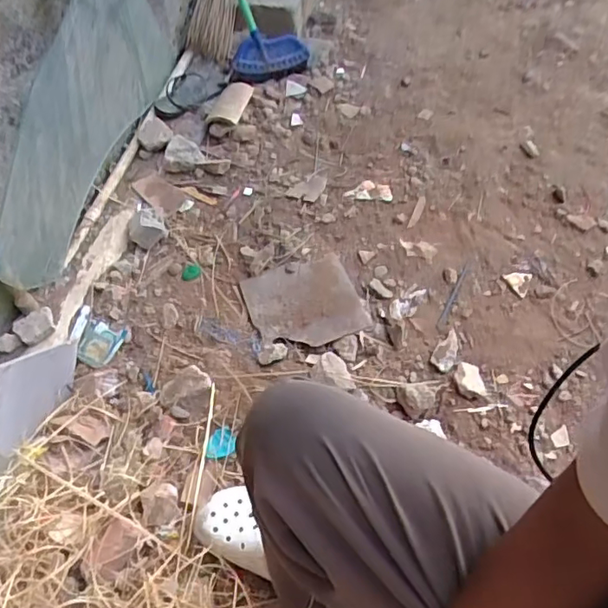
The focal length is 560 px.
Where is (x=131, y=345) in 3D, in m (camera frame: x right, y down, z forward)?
(-0.331, 0.079, 1.081)

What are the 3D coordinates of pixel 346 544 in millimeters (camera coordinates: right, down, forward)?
(35, 196, 461)

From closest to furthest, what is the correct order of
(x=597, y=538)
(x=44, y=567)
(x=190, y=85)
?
(x=597, y=538)
(x=44, y=567)
(x=190, y=85)

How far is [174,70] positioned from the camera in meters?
1.579

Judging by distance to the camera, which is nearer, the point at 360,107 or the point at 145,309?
the point at 145,309

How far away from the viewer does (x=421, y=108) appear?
1606 mm

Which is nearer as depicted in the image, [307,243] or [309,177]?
[307,243]

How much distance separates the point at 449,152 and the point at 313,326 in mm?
693

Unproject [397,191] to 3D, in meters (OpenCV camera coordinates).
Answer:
(0.225, -0.269, 1.353)

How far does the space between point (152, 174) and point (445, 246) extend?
0.701m

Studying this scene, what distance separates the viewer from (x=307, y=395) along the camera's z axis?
0.488m

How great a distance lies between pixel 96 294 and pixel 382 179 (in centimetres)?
70.8

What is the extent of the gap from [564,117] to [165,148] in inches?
41.17

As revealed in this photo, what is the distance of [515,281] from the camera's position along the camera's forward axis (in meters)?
1.135

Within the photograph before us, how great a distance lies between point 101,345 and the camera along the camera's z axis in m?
1.064

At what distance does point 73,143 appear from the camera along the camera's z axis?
46.42 inches

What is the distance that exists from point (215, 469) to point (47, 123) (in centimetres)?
74.2

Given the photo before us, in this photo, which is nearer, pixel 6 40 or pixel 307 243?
pixel 6 40

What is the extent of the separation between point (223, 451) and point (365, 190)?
2.332 ft

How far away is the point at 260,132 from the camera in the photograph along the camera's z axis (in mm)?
1461

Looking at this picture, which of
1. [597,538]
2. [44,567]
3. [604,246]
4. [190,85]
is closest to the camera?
[597,538]

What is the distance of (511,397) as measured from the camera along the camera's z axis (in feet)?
3.212

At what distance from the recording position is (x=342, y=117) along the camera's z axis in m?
1.547
